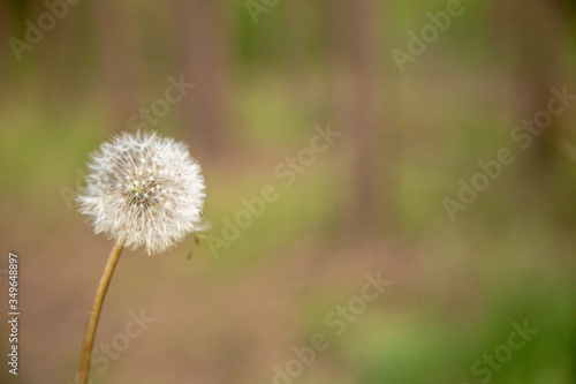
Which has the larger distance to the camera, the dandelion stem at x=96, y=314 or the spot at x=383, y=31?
spot at x=383, y=31
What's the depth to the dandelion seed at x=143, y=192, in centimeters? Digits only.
29.3
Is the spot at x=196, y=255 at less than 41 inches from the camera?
yes
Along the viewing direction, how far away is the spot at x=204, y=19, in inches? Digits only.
16.8
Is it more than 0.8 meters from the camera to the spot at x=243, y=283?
no
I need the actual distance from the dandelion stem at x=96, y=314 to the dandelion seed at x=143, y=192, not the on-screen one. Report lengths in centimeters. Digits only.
5.3
